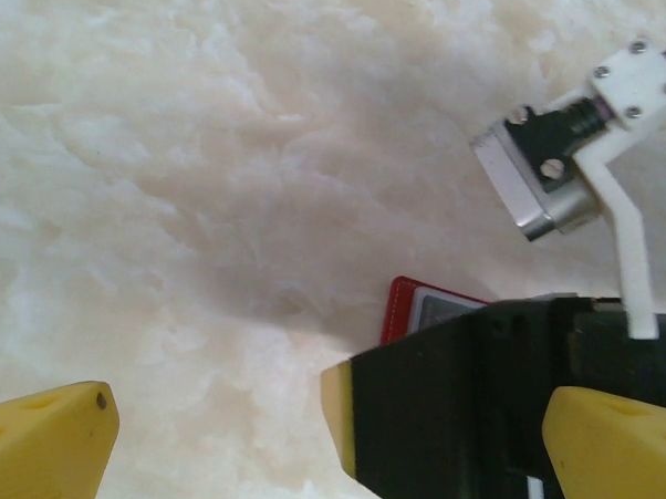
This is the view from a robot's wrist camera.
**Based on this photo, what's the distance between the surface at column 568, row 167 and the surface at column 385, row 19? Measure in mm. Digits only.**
205

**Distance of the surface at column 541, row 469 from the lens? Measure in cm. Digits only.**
10

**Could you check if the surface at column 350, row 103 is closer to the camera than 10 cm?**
no

